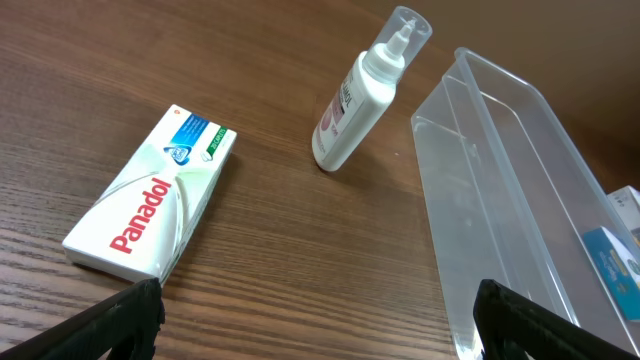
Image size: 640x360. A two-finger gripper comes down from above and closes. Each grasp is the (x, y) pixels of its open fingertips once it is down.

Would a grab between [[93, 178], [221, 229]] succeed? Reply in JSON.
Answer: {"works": true}

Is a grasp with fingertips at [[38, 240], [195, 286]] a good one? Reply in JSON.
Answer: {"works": false, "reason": "off_balance"}

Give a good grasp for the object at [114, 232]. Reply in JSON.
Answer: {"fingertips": [[110, 170], [218, 216]]}

